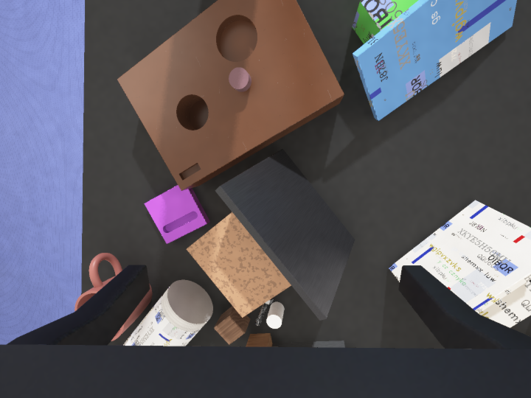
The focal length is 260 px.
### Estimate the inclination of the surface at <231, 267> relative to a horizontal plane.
0°

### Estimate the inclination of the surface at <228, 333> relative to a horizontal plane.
0°

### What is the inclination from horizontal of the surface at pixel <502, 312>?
0°

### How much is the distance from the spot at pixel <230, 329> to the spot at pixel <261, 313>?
2 inches

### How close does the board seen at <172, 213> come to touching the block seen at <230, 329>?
5 inches

